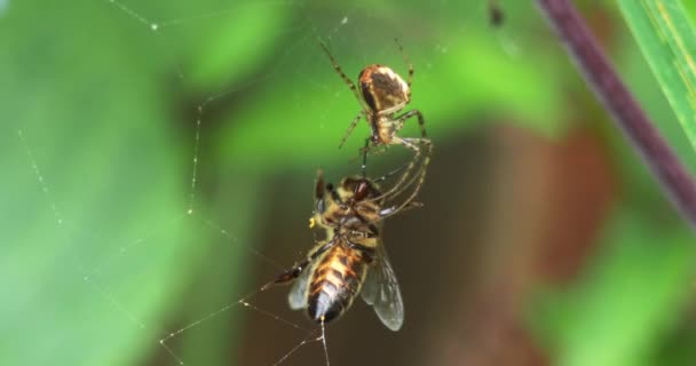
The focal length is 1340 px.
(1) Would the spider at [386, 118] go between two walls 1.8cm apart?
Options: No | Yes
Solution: Yes
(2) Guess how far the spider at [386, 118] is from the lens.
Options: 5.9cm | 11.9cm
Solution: 11.9cm
